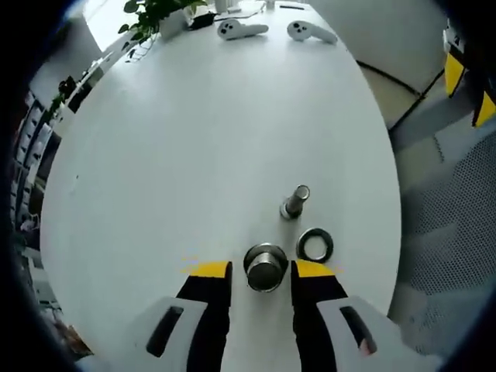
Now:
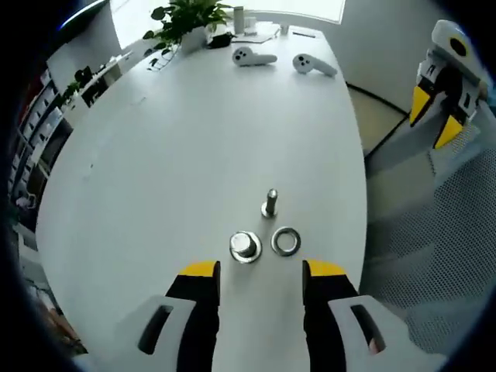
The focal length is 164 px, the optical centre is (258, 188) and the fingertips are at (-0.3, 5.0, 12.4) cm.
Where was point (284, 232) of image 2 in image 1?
[312, 234]
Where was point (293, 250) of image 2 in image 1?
[324, 257]
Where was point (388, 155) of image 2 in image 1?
[413, 129]
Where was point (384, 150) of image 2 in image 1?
[409, 124]
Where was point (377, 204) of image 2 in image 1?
[406, 181]
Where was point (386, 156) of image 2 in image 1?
[411, 130]
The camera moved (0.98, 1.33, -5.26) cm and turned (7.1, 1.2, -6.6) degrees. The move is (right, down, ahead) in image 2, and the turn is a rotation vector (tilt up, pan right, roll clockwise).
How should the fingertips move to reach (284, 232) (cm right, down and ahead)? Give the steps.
Same point in image 1: (312, 234)
Lens distortion: small
Corrected for the turn = (312, 234) rotated by (-7.1, -1.2, 6.6) degrees = (304, 262)
Shift in y = 262 - 232 = 30 px
Pixels from centre = 262 - 188 = 74 px
Depth = (focal length * move down - pixels from centre * move ahead) / shift = (164 * 1.33 - 74 * (-5.26)) / 30 = (218.12 - (-389.24)) / 30 = 607.36 / 30 = 20.2 cm
Right of the camera ~ 3.4 cm
Down from the camera ~ 5.6 cm
From the fingertips = (right, down, depth) - fingertips = (3.4, 5.6, 20.2) - (-0.3, 5.0, 12.4) = (3.7, 0.6, 7.8) cm
Between the fingers? no
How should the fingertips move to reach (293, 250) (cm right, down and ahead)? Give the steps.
Same point in image 1: (324, 257)
Lens distortion: too large to triangulate
Estimated depth ~ 18.5 cm
Right of the camera ~ 4.2 cm
Down from the camera ~ 7.5 cm
From the fingertips = (right, down, depth) - fingertips = (4.2, 7.5, 18.5) - (-0.3, 5.0, 12.4) = (4.5, 2.5, 6.1) cm
Between the fingers? no
